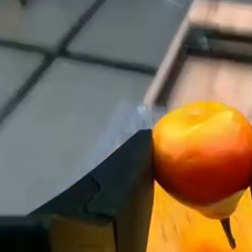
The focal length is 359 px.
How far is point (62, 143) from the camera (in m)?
1.583
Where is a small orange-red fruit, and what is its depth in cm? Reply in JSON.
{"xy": [202, 154], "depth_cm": 8.6}
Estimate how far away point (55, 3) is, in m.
2.390
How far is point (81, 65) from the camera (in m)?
1.939
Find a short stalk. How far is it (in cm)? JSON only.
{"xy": [228, 233], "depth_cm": 24.1}
